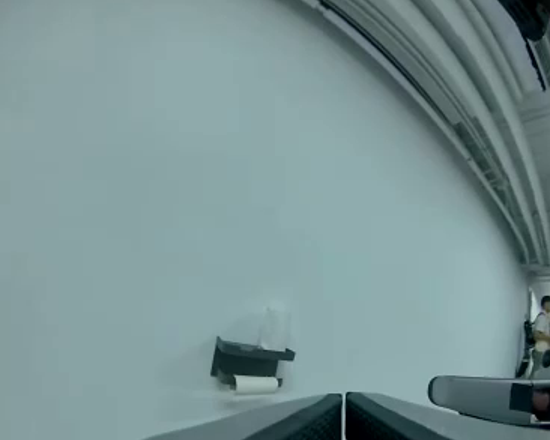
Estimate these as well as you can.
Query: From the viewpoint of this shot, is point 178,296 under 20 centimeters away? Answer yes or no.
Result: No
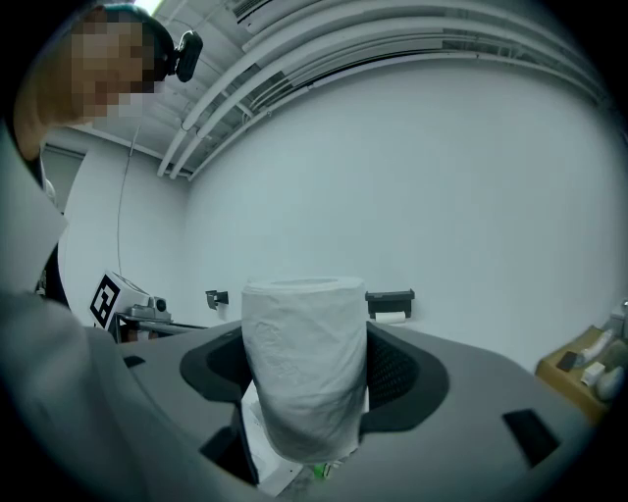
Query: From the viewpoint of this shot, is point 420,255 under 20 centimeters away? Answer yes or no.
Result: No
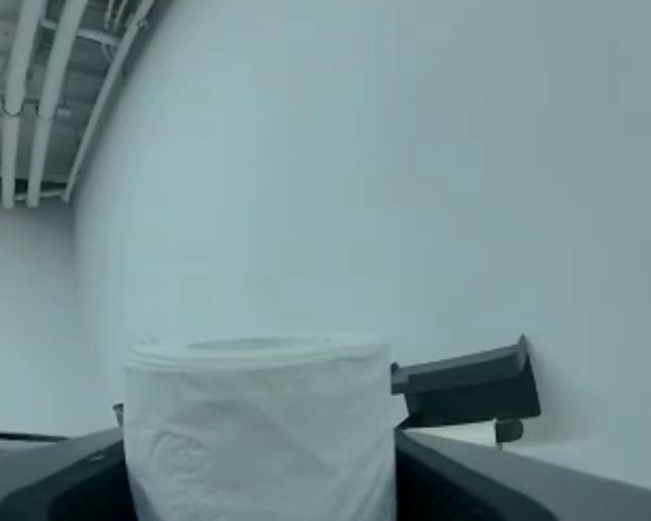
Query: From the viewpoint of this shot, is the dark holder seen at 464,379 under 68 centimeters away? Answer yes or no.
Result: Yes
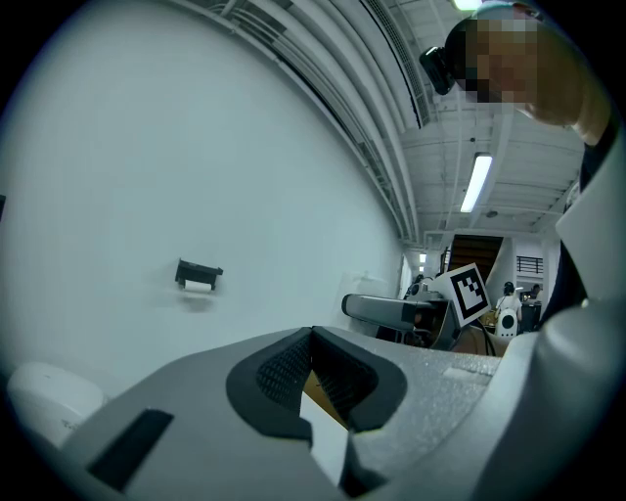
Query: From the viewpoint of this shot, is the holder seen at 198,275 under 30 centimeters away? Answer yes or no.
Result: No
